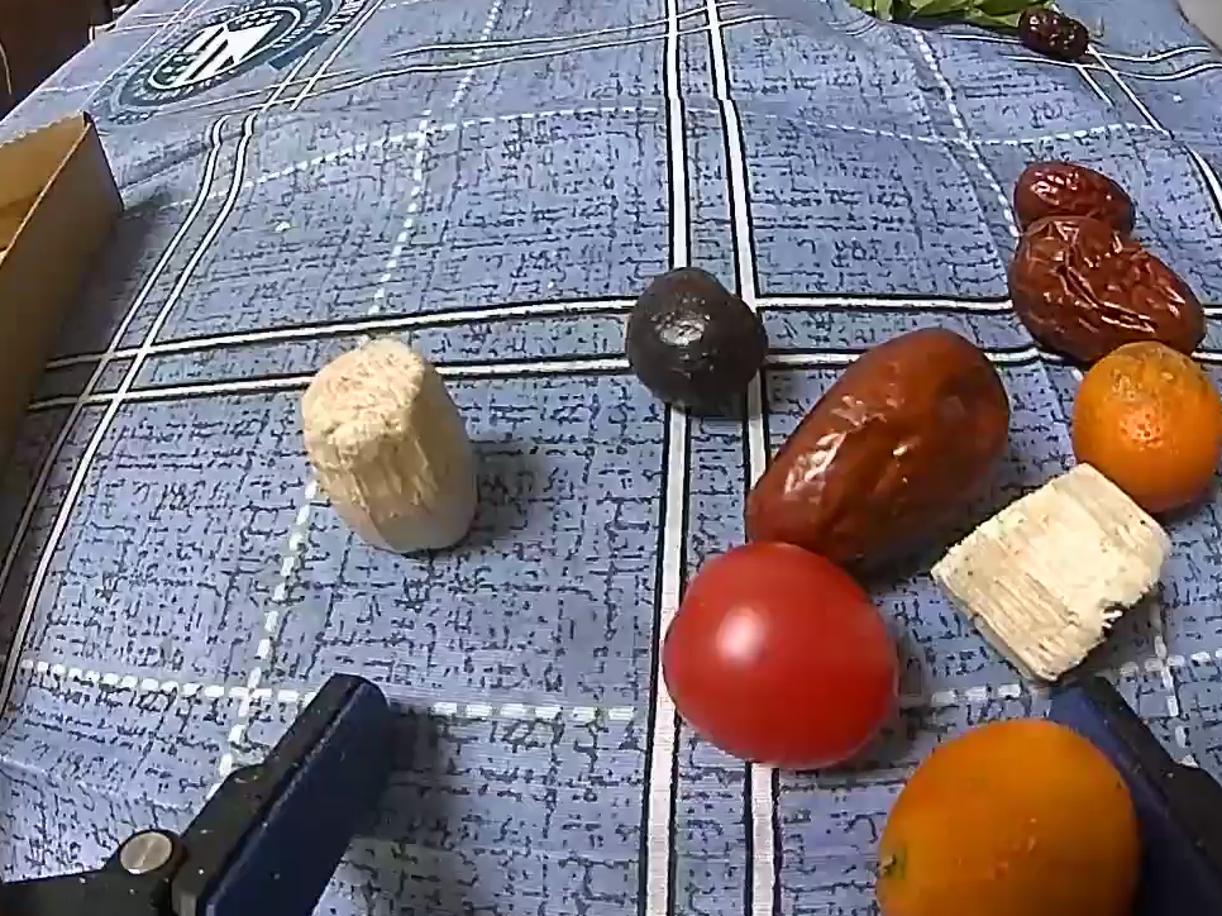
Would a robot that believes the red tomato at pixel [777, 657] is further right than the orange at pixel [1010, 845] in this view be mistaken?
Yes.

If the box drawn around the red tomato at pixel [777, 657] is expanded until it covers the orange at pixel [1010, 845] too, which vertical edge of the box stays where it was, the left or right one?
Left.

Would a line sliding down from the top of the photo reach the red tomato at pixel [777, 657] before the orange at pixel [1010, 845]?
Yes.

